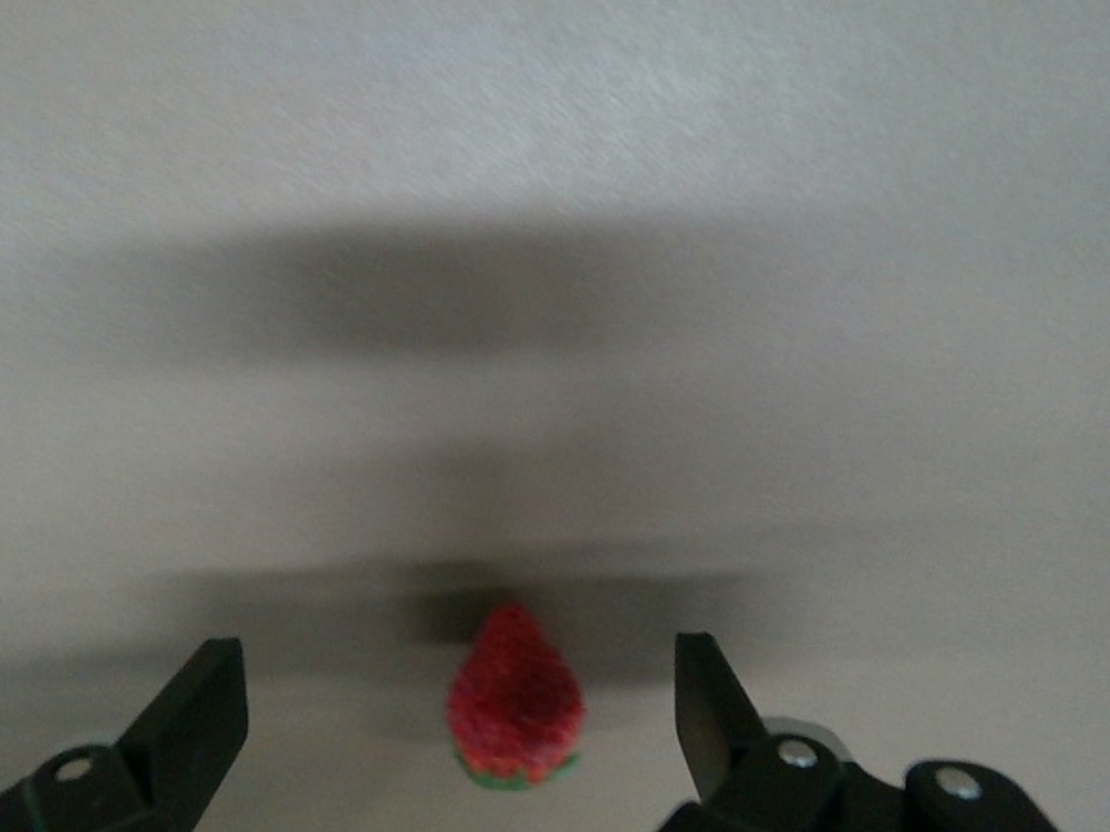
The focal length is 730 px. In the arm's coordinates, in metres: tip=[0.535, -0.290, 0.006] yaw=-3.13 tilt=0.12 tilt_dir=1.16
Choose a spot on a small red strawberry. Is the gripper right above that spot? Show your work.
Small red strawberry: pixel (515, 708)
Where the gripper would land: (466, 619)
Error right in the image ≈ 0.013 m
Error up in the image ≈ -0.009 m
Image right, in the arm's axes = (cos(yaw), sin(yaw)) = (cos(-3.13), sin(-3.13)) = (-1.000, -0.012)
Image up, in the arm's axes = (-sin(yaw), cos(yaw)) = (0.012, -1.000)
Move = error right · image right + error up · image up = 0.013 · (-1.000, -0.012) + (-0.009) · (0.012, -1.000) = (-0.013, 0.009) m
Target = tip + move = (0.535, -0.290) + (-0.013, 0.009) = (0.522, -0.281) m
Distance to move = √((-0.013)² + 0.009²) = 0.016 m
Lined up (within 0.02 m)? 0.016 < 0.02, so yes
